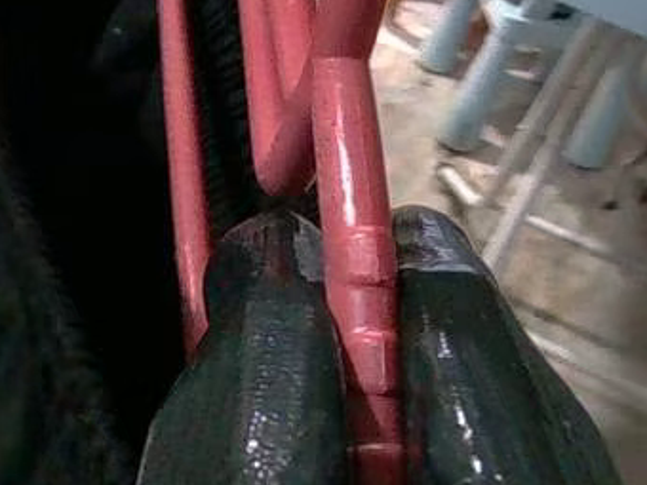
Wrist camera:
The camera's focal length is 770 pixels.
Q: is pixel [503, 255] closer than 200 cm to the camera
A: yes
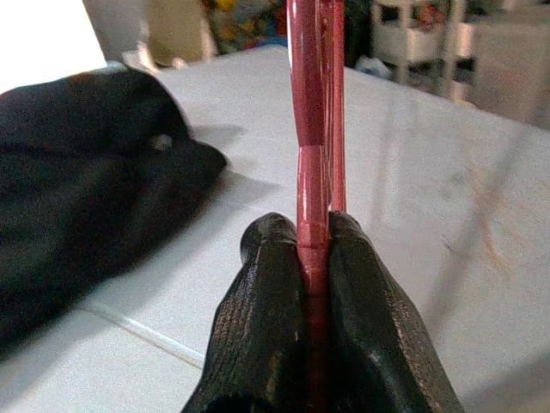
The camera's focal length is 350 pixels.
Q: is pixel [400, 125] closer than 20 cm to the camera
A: no
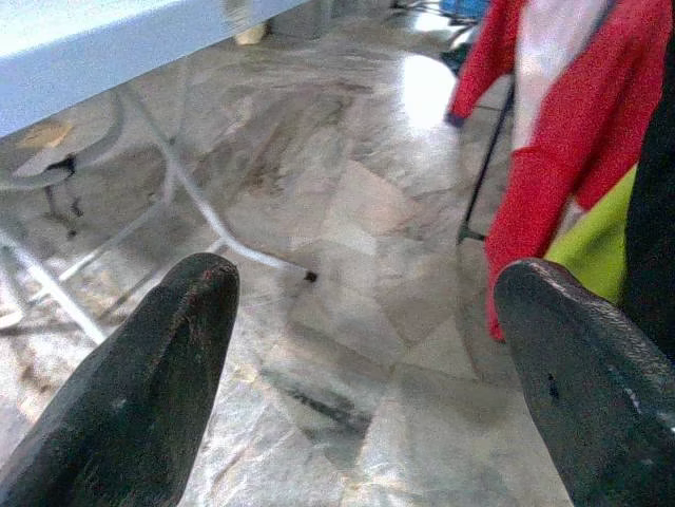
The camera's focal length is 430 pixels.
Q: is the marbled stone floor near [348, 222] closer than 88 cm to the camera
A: no
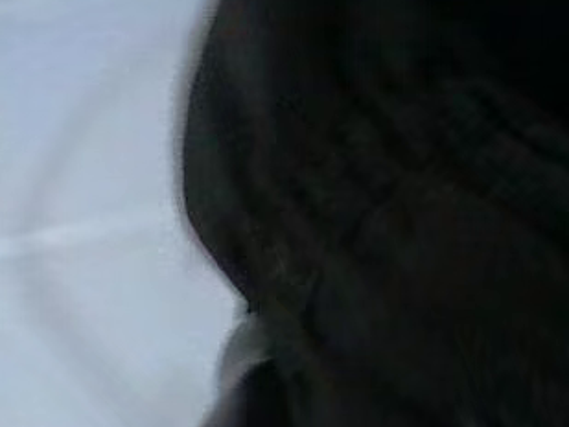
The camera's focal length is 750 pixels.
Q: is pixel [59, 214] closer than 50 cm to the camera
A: yes
